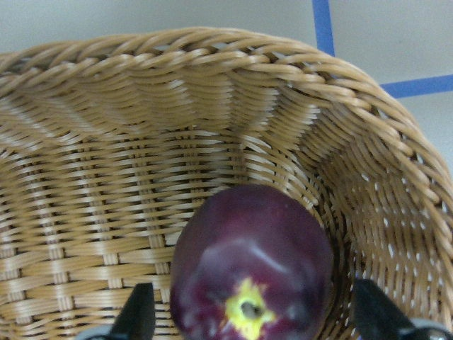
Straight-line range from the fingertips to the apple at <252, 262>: 2.7 cm.
